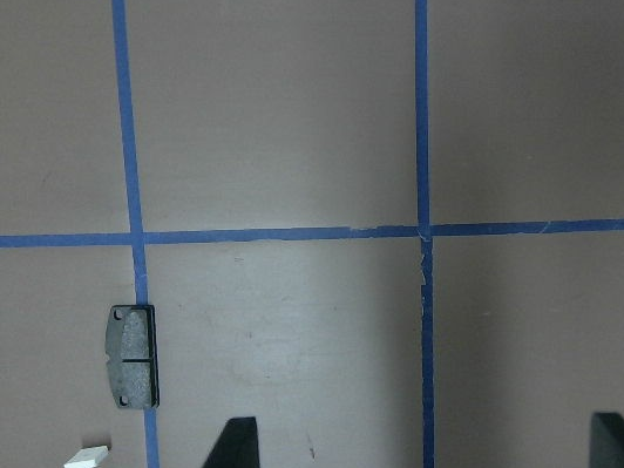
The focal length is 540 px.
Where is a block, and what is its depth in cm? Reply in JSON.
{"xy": [133, 355], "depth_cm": 45.5}
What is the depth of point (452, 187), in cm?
46.0
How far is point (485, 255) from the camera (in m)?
0.467
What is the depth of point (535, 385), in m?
0.483
